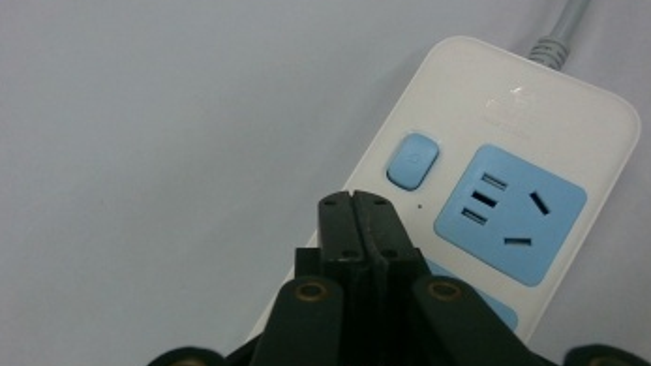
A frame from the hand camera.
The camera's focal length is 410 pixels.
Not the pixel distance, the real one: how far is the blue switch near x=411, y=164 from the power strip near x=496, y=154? 27 mm
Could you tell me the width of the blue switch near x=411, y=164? 12 mm
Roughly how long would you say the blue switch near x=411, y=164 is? 19 mm
